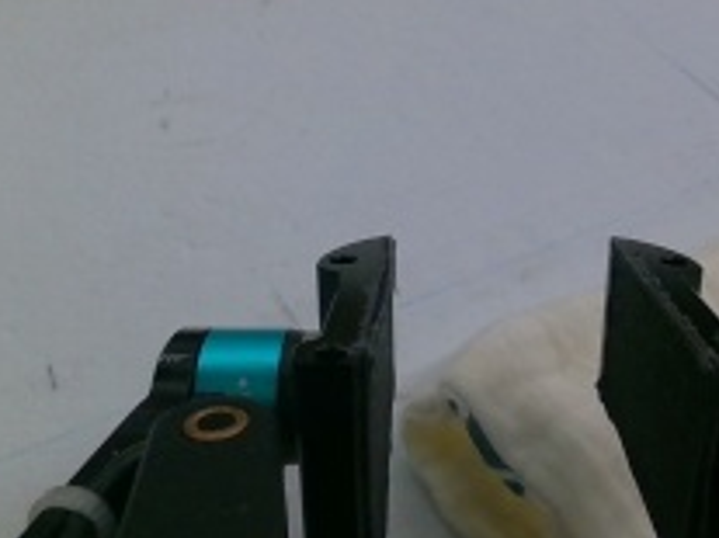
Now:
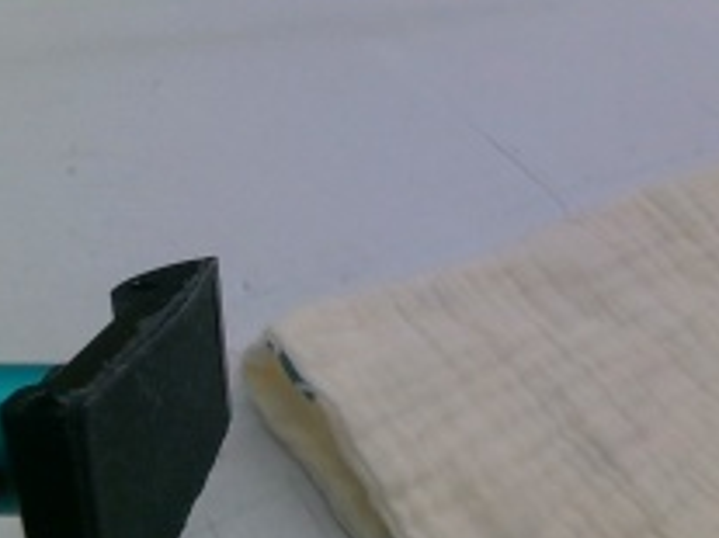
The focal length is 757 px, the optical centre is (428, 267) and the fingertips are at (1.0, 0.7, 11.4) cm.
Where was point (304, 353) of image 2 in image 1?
[502, 419]
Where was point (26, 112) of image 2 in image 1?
[107, 45]
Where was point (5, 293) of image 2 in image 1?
[84, 303]
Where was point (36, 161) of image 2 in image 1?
[120, 111]
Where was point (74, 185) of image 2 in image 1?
[169, 145]
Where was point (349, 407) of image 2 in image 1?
[575, 510]
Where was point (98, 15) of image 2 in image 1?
out of view
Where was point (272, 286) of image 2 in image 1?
[431, 289]
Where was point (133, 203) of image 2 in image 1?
[244, 168]
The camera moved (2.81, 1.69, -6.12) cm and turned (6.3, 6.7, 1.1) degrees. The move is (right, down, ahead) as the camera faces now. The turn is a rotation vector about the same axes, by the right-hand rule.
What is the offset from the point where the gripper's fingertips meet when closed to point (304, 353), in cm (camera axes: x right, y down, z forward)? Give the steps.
Match in image 1: (502, 419)
Lens distortion: small
Corrected for the turn = (502, 419) rotated by (-6.3, -6.7, -1.1) degrees = (418, 506)
Shift in y = 506 - 353 = 153 px
Pixels from centre = 506 - 267 = 239 px
Depth = (focal length * move down - pixels from centre * move ahead) / shift = (757 * 1.69 - 239 * (-6.12)) / 153 = (1279.33 - (-1462.68)) / 153 = 2742.01 / 153 = 17.9 cm
Right of the camera = (x - centre x) * depth / focal length = (304 - 428) * 17.9 / 757 = -2.9 cm
Down from the camera = (y - centre y) * depth / focal length = (353 - 267) * 17.9 / 757 = 2.0 cm
Offset = (right, down, depth) - fingertips = (-2.9, 2.0, 17.9) - (1.0, 0.7, 11.4) = (-3.9, 1.3, 6.5) cm
Would the fingertips close on that exact spot? no
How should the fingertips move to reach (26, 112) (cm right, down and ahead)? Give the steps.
Match in image 1: (107, 45)
Lens distortion: small, but there's too little parallax to triangulate reliably
Depth ~ 24.8 cm
Right of the camera = (x - centre x) * depth / focal length = (26 - 428) * 24.8 / 757 = -13.2 cm
Down from the camera = (y - centre y) * depth / focal length = (112 - 267) * 24.8 / 757 = -5.1 cm
Offset = (right, down, depth) - fingertips = (-13.2, -5.1, 24.8) - (1.0, 0.7, 11.4) = (-14.2, -5.8, 13.4) cm
Would the fingertips close on that exact spot? no
